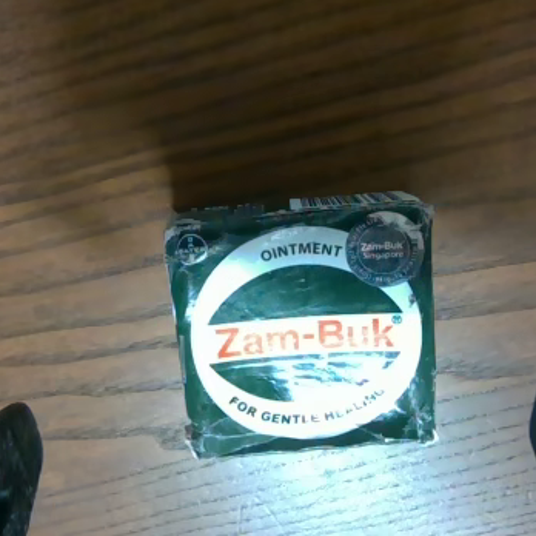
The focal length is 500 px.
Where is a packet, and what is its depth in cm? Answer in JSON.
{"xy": [299, 279], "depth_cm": 11.8}
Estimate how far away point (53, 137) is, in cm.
13.6
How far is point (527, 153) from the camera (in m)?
0.132
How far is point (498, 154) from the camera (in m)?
0.133
